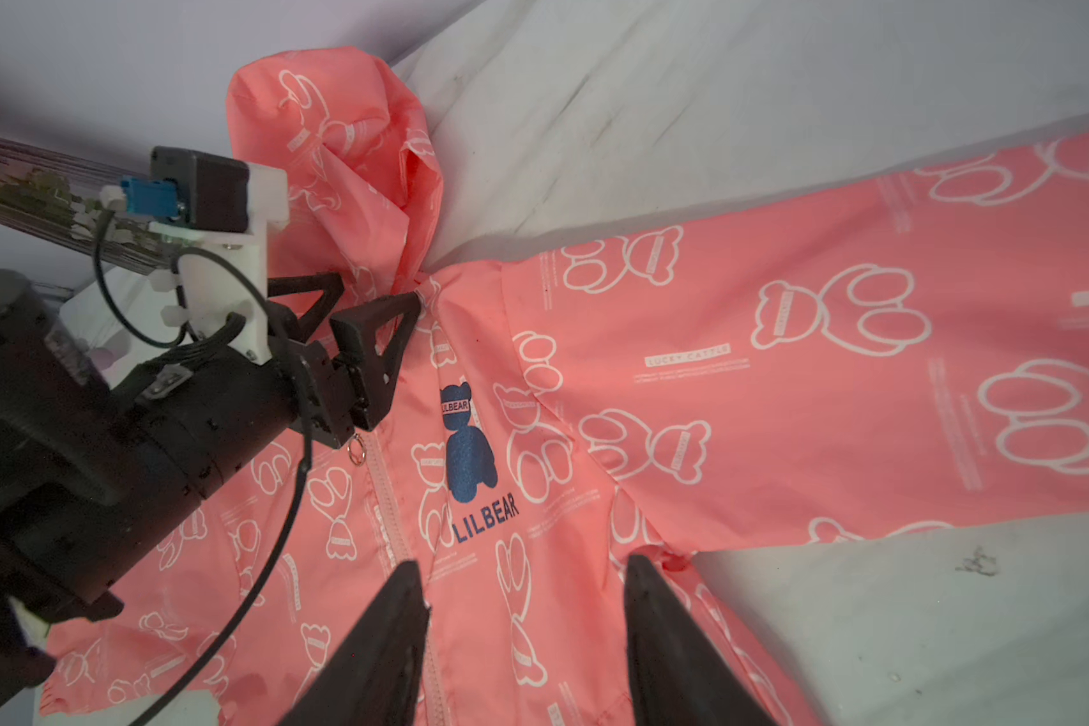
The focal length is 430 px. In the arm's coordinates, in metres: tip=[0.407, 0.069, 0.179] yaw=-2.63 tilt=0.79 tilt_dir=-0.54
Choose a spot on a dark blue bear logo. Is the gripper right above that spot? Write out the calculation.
Dark blue bear logo: pixel (465, 452)
Going straight down, the gripper lands at: (651, 498)
Error right in the image ≈ -0.111 m
Error up in the image ≈ 0.020 m
Image right, in the arm's axes = (cos(yaw), sin(yaw)) = (cos(-2.63), sin(-2.63)) = (-0.872, -0.490)
Image up, in the arm's axes = (-sin(yaw), cos(yaw)) = (0.490, -0.872)
Move = error right × image right + error up × image up = -0.111 × (-0.872, -0.490) + 0.020 × (0.490, -0.872) = (0.107, 0.037) m
Goal = tip + move = (0.407, 0.069) + (0.107, 0.037) = (0.514, 0.106) m
Length of the move = √(0.107² + 0.037²) = 0.113 m
Lined up (within 0.02 m)? 0.113 ≥ 0.02, so no
